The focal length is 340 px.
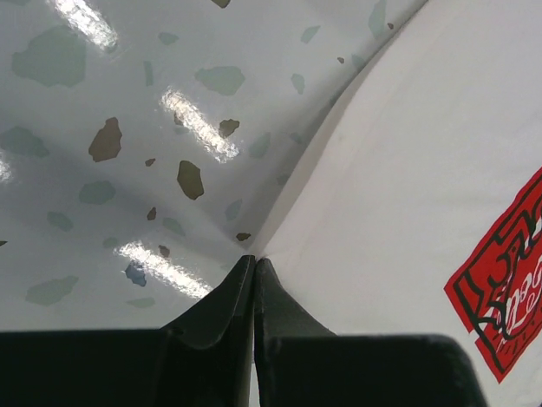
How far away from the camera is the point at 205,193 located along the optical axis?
0.591ft

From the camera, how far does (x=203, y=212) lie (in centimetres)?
18.3

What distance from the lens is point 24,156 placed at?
5.47 inches

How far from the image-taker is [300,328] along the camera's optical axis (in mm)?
75

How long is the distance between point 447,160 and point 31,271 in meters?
0.28

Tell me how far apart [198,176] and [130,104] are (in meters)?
0.05

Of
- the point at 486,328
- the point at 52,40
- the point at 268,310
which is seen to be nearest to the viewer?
the point at 268,310

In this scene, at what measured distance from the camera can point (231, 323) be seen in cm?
7.8

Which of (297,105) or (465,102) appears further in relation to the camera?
(465,102)

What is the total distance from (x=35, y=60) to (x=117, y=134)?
1.55 inches

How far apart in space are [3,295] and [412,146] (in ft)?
0.83

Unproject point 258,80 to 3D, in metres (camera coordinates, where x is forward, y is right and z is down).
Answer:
(0.176, -0.006, -0.064)

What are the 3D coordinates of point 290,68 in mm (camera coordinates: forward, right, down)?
(182, 10, -73)

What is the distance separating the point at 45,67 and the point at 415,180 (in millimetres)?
236

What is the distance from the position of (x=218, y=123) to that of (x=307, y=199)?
74mm

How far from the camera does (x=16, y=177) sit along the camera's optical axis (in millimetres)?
140

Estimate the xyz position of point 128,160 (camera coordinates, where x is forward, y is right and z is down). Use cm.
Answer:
(15.8, -6.6, -2.0)

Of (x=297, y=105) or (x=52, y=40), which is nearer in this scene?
(x=52, y=40)

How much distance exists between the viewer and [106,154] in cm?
15.3

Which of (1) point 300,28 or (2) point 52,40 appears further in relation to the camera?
(1) point 300,28

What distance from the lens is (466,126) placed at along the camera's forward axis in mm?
263

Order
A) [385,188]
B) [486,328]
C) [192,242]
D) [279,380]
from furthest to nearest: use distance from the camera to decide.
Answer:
[486,328], [385,188], [192,242], [279,380]

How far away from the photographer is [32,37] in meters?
0.13
